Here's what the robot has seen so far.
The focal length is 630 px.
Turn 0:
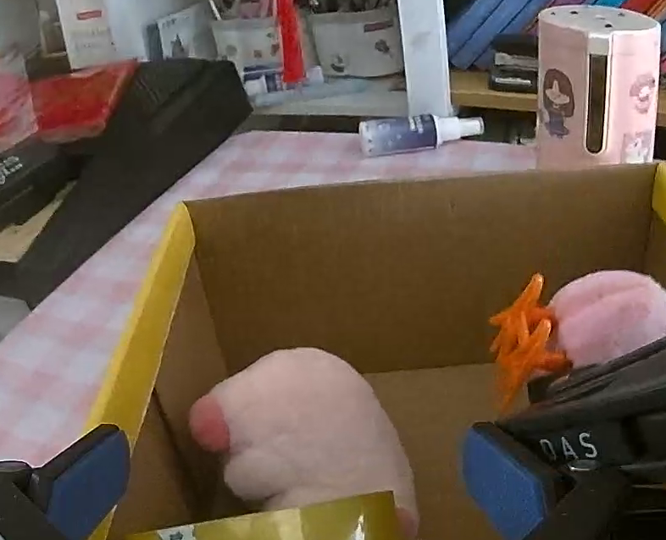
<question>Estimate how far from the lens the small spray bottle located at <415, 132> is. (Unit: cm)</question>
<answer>It's about 57.3 cm away.</answer>
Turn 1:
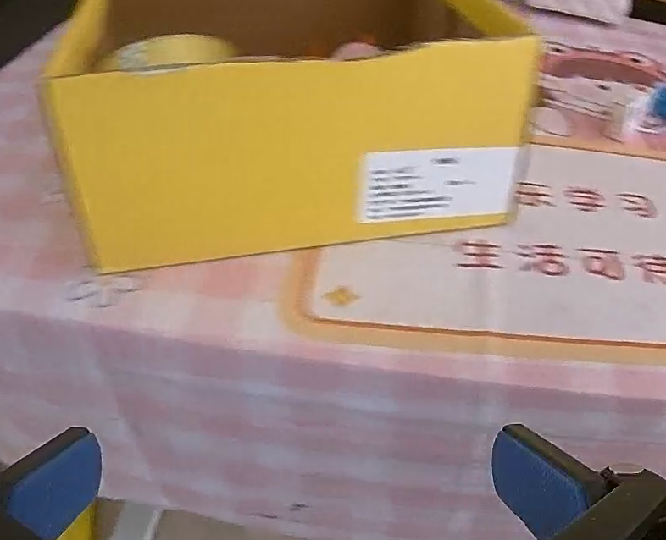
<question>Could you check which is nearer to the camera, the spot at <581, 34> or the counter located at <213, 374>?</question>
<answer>The counter located at <213, 374>, it seems.</answer>
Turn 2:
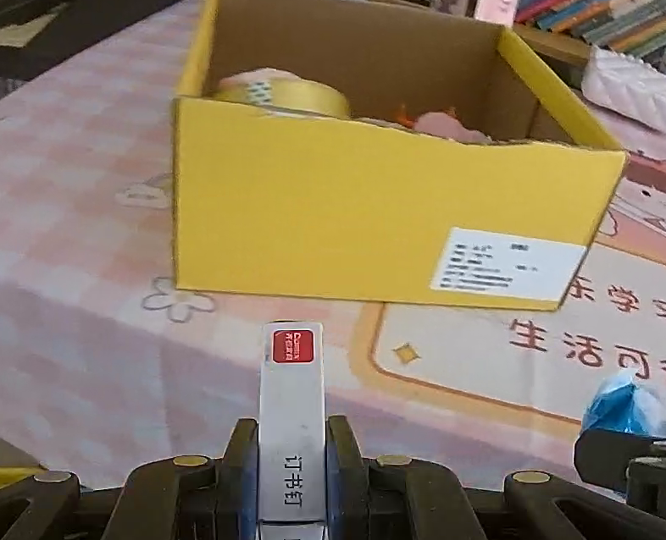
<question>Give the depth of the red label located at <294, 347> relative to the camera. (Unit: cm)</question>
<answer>The depth is 14.2 cm.</answer>
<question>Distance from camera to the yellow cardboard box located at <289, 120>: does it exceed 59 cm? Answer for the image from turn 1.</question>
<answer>No.</answer>
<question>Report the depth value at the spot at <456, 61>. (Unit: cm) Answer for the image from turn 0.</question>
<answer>Roughly 63.8 cm.</answer>
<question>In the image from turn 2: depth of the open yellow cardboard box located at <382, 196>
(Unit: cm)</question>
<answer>It's roughly 31.7 cm from the lens.</answer>
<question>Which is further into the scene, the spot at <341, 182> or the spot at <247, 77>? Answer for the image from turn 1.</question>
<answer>The spot at <341, 182>, it's more distant.</answer>
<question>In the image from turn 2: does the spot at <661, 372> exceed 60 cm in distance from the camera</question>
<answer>No.</answer>
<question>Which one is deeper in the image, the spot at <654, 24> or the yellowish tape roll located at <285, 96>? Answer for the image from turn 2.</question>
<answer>The spot at <654, 24> sits farther back.</answer>
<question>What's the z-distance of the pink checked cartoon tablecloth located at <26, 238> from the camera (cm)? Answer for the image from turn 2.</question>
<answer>Maybe 36.0 cm.</answer>
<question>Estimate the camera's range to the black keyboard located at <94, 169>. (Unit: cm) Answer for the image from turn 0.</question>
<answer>The black keyboard located at <94, 169> sits about 56.6 cm away.</answer>
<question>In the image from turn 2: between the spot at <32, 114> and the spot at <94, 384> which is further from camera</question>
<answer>The spot at <32, 114>, it's more distant.</answer>
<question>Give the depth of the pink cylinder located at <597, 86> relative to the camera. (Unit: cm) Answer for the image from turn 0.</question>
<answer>I'd say 34.2 cm.</answer>
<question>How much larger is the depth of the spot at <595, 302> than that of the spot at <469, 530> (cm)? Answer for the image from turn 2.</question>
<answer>Close to 32.6 cm.</answer>
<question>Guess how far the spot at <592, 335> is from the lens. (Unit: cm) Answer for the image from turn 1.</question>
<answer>The spot at <592, 335> sits about 29.8 cm away.</answer>
